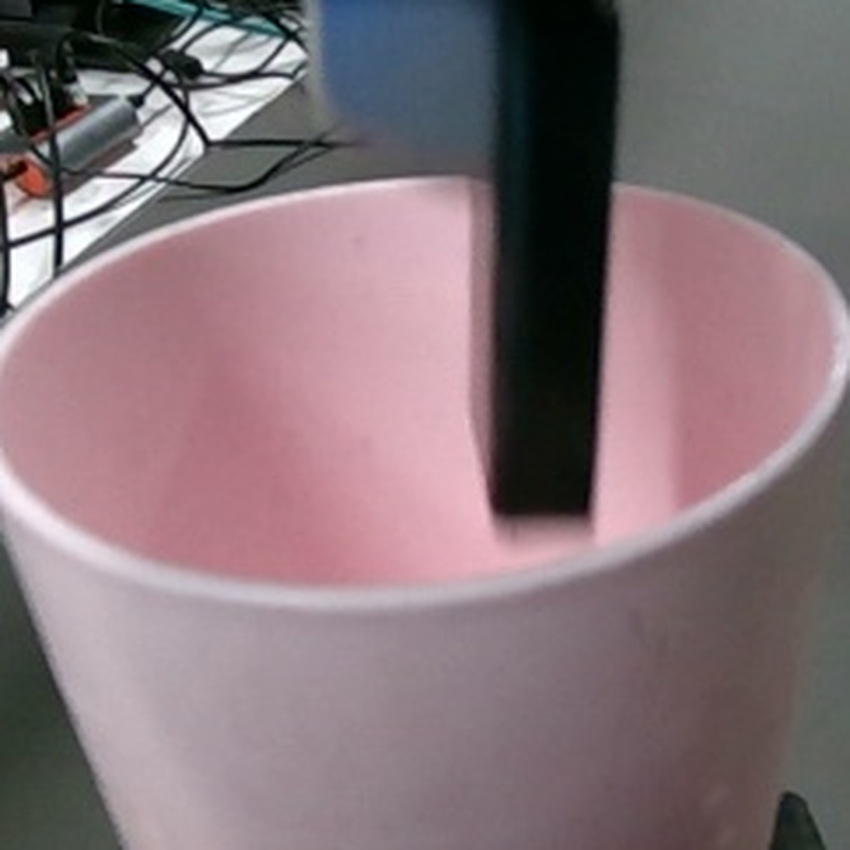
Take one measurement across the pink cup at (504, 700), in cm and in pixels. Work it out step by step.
Actual span ~ 5.6 cm
Edge pixels: (32, 618), (786, 749)
Apparent span = sqrt((786 - 32)**2 + (749 - 618)**2) = 765 px
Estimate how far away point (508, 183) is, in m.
0.114
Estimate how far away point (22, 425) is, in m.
0.105
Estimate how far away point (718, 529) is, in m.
0.083
